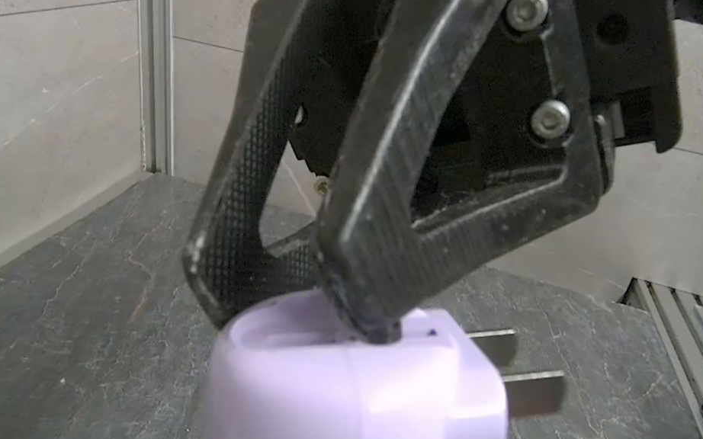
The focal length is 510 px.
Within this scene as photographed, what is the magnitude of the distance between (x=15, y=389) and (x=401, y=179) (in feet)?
1.478

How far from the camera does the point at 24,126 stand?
563mm

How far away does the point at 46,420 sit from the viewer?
0.386m

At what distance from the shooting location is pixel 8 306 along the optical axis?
0.481 metres

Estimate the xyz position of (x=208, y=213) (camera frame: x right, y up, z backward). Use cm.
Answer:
(-2.6, 0.1, -9.2)

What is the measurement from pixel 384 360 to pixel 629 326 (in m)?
0.654

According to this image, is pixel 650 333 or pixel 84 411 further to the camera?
pixel 650 333

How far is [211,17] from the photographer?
72.3 cm

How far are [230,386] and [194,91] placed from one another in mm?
767

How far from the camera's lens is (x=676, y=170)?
661mm

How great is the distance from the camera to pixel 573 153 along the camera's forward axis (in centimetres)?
10.4

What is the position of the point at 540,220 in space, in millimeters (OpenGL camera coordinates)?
(37, 0, -101)

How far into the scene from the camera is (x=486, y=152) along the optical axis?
108mm

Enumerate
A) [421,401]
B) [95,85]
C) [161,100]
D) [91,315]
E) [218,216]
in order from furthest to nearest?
[161,100]
[95,85]
[91,315]
[218,216]
[421,401]

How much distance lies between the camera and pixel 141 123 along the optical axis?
76.5 cm

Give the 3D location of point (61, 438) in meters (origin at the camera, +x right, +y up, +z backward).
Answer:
(-0.217, -0.152, -0.375)

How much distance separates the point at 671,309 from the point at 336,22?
2.291 feet

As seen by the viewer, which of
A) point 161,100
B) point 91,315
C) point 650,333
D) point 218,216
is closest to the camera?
point 218,216

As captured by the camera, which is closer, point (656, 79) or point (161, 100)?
point (656, 79)

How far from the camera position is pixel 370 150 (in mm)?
73

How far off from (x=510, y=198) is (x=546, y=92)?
0.021 m

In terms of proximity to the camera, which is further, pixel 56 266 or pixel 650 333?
pixel 650 333

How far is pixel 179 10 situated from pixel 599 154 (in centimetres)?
73.9
